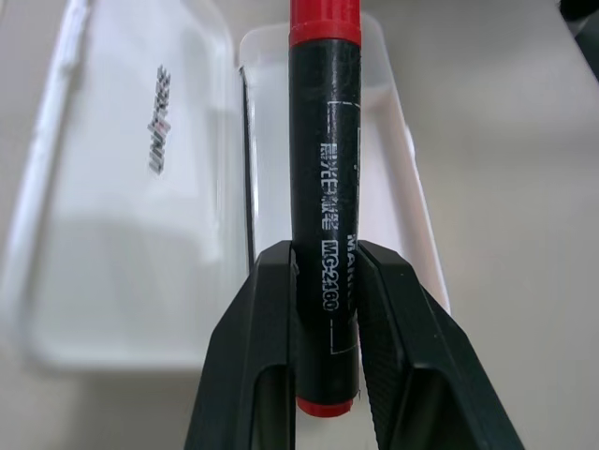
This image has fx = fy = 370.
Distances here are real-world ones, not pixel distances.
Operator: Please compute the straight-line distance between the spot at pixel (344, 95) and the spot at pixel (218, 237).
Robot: 0.11 m.
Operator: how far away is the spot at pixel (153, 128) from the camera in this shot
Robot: 0.16 m.
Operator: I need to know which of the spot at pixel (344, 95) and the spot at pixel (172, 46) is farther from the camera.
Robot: The spot at pixel (172, 46).
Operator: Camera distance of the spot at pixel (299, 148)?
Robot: 0.09 m.
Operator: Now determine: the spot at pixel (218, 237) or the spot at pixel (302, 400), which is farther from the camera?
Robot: The spot at pixel (218, 237).
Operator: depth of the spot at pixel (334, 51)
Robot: 0.08 m.
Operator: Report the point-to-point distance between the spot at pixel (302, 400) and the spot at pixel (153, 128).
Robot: 0.13 m.
